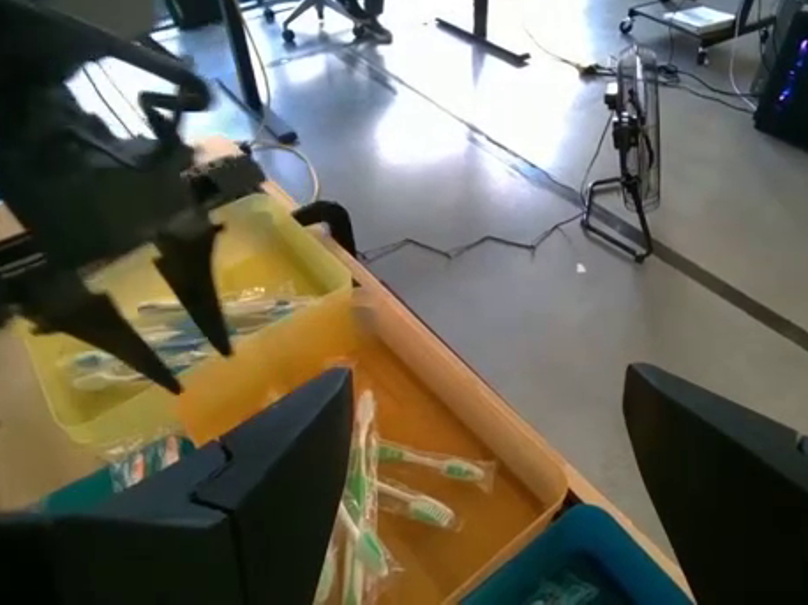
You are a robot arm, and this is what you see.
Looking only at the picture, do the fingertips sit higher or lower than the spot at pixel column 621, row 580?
higher

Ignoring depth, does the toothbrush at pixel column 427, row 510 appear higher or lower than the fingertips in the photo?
lower

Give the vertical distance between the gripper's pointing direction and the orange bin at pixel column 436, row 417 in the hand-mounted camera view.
down by 8.4 inches

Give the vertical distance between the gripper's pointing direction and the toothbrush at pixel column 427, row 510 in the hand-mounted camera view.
down by 9.5 inches

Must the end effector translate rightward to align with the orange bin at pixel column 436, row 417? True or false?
false

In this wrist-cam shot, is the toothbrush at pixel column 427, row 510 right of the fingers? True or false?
false

